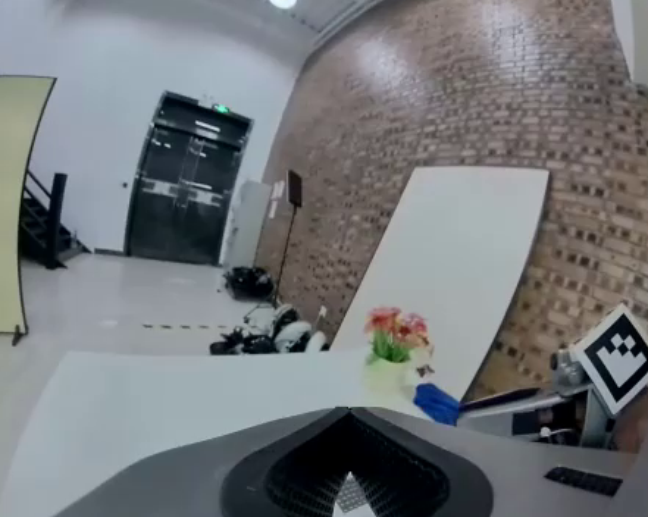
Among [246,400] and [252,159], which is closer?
[246,400]

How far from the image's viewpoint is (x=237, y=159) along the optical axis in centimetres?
463.7

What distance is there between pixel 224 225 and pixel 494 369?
16.756ft

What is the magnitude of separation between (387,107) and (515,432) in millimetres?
2539

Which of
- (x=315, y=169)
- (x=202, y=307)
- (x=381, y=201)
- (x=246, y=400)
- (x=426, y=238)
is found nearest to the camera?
(x=246, y=400)

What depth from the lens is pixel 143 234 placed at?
3917 millimetres

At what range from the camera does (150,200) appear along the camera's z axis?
3.908 m

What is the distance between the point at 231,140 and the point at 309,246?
3.516 metres

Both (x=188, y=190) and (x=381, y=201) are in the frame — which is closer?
(x=381, y=201)

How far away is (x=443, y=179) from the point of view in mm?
1301

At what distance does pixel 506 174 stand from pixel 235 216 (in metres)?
4.203

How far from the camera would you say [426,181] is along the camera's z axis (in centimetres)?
140.0

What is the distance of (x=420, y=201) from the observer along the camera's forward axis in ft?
4.476

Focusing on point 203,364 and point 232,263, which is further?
point 232,263

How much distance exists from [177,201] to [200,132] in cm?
146.9

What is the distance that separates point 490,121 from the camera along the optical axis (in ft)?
3.773

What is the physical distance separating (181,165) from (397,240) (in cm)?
466.1

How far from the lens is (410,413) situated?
0.364 m

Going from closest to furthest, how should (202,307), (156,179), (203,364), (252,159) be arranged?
(203,364) < (202,307) < (156,179) < (252,159)

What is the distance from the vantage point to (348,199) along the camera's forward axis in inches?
86.15

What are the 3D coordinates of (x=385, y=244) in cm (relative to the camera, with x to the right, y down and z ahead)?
(40.6, -9.9, 144.7)

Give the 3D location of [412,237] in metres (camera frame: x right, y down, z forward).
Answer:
(0.534, -0.142, 1.308)

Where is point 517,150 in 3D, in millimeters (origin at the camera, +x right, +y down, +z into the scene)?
(1089, -686, 989)
